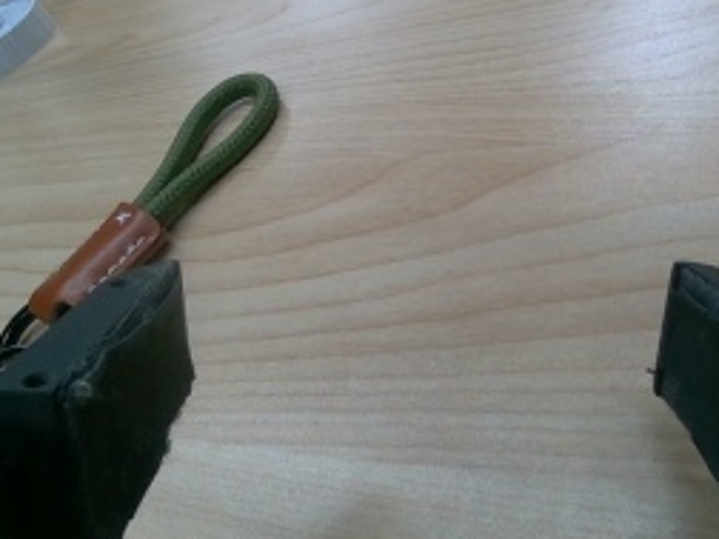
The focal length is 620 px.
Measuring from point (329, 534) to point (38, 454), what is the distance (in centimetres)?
6.4

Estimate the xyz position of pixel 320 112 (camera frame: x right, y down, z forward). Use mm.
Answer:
(-12, -50, 197)

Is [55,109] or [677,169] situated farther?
[55,109]

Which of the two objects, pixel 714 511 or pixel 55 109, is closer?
pixel 714 511

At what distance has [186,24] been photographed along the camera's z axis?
271 millimetres

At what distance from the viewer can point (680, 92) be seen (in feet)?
0.503

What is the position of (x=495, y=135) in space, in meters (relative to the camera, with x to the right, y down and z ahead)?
(0.036, -0.036, 0.165)

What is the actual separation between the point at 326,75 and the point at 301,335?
0.341 ft

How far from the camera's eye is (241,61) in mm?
235

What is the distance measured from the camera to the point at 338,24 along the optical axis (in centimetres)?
22.9

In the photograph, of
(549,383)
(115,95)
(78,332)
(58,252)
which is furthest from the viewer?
(115,95)

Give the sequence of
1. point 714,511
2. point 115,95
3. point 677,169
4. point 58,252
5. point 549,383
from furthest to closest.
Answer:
point 115,95, point 58,252, point 677,169, point 549,383, point 714,511

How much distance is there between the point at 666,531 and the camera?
0.097 meters

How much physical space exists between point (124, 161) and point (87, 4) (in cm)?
16.3

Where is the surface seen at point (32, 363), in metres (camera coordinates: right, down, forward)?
(-0.036, 0.010, 0.068)

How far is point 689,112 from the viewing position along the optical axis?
149 millimetres

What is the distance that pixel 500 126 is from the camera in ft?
0.548

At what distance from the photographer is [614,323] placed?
12.1 cm

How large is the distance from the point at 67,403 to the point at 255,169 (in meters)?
0.134

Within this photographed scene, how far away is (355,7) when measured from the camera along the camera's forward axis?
0.766 feet

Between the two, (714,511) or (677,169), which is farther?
(677,169)

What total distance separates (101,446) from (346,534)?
59mm

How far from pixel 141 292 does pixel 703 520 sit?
0.092 metres
